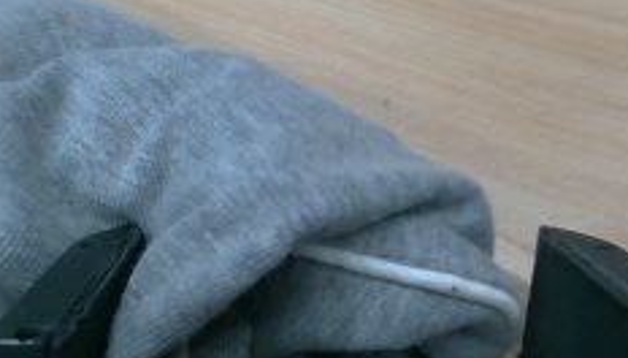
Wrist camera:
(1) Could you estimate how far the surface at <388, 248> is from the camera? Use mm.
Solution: roughly 76 mm
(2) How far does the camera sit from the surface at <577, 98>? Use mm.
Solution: roughly 130 mm
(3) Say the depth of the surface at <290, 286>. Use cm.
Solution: roughly 8 cm
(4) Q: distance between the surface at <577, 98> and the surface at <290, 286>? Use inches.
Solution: roughly 3 in
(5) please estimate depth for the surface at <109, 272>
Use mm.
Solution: roughly 75 mm
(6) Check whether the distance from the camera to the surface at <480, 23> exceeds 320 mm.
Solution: no
